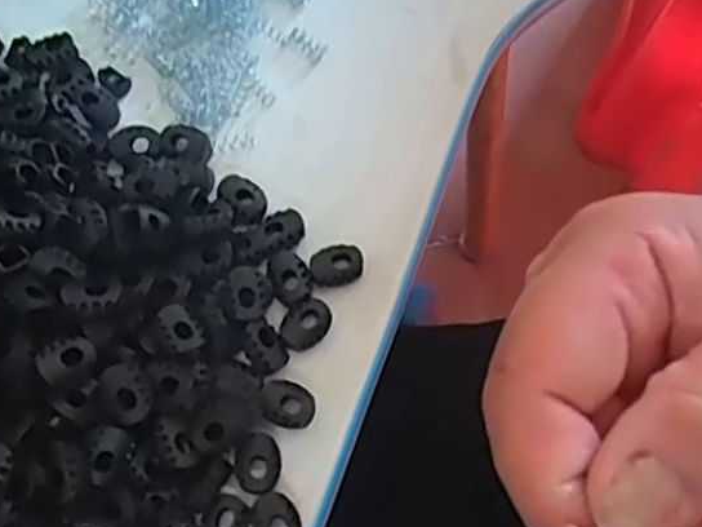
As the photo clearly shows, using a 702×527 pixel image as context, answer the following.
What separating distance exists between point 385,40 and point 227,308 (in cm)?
15.5

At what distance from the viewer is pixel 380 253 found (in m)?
0.358

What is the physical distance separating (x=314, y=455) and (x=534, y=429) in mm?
179

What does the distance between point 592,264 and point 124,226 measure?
0.206 m

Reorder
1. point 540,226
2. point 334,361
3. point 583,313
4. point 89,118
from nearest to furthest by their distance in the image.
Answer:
point 583,313
point 334,361
point 89,118
point 540,226

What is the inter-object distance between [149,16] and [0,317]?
176 mm

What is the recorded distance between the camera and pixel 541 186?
139.3 cm

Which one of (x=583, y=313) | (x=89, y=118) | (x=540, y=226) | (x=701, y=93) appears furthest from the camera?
(x=540, y=226)

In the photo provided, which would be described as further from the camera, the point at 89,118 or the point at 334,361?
the point at 89,118

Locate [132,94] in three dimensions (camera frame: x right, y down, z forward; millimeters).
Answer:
(-100, -77, 393)

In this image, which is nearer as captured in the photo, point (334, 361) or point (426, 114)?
point (334, 361)

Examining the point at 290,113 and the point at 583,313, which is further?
the point at 290,113

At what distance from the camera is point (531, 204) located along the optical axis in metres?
1.393

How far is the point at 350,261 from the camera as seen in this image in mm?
351

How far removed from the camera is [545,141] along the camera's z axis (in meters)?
1.385

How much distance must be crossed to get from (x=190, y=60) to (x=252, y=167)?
0.206 feet

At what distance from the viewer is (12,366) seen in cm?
29.6

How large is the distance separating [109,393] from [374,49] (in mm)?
201

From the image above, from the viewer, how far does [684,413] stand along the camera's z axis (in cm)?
15.3

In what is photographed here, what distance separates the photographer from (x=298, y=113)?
1.275 feet

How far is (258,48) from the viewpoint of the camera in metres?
0.400

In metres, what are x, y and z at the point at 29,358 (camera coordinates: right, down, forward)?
(-0.112, 0.033, 0.298)

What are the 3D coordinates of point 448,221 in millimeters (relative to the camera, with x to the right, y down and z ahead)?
(128, -55, 1135)
